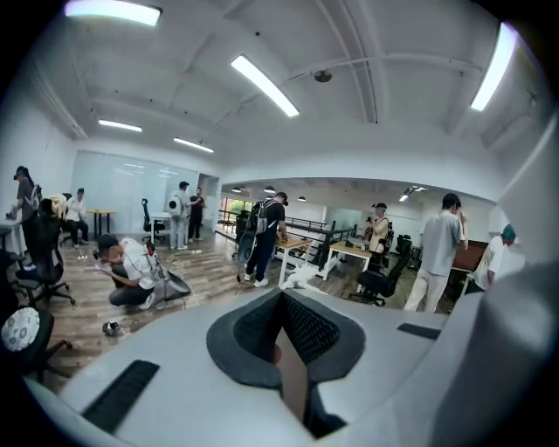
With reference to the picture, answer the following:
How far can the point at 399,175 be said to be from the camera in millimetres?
1809

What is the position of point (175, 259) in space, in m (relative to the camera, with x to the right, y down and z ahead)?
(-2.127, 0.745, 2.203)

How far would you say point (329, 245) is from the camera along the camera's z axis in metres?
2.631

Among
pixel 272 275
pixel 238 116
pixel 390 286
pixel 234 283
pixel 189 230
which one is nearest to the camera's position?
pixel 390 286

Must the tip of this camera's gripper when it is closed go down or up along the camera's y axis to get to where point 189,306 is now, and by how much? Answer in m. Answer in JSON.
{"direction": "down", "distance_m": 0.937}

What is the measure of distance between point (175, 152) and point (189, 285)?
4.310 metres

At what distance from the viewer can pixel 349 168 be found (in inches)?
92.56

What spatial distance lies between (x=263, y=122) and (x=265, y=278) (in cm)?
384.8

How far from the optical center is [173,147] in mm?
3254

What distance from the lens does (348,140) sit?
7.671ft

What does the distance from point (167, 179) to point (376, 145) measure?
5.712 meters

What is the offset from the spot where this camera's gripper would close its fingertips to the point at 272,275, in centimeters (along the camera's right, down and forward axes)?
(-17.5, 99.8, 241.7)

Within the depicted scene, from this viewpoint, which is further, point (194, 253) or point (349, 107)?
point (194, 253)

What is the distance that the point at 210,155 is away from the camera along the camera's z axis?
4364 millimetres

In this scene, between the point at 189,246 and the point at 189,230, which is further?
the point at 189,230

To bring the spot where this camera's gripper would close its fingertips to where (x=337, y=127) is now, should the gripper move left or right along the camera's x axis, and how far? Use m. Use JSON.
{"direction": "right", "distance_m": 1.245}

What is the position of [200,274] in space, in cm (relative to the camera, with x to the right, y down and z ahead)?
(-138.4, 88.7, 197.2)

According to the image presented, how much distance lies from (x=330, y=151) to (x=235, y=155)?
3620 millimetres

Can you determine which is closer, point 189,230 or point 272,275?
point 272,275

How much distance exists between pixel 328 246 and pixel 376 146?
2.253 meters

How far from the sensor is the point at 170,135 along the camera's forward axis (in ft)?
9.972

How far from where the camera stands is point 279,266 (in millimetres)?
2989

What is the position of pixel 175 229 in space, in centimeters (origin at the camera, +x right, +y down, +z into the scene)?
(-259.8, 15.4, 275.3)

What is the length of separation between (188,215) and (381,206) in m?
4.317

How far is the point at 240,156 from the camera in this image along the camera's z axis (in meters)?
4.407

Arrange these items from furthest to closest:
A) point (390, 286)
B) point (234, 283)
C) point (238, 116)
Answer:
point (238, 116)
point (234, 283)
point (390, 286)

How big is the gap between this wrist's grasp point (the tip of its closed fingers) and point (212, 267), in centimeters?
271.2
